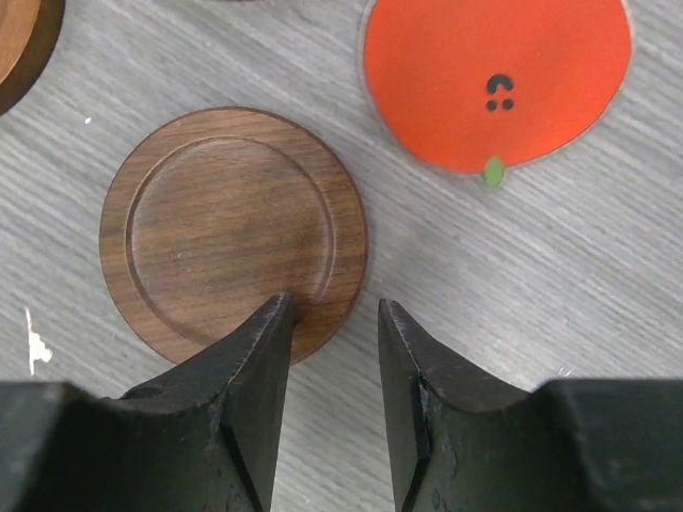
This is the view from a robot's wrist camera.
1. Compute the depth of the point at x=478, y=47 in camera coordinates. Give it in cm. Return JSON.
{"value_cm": 15.0}
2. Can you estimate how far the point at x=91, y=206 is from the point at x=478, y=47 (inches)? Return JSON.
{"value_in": 5.6}
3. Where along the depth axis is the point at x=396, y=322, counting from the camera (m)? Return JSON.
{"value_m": 0.116}
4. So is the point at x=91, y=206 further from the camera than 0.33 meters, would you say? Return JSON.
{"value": false}
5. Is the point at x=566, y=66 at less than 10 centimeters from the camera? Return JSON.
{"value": false}
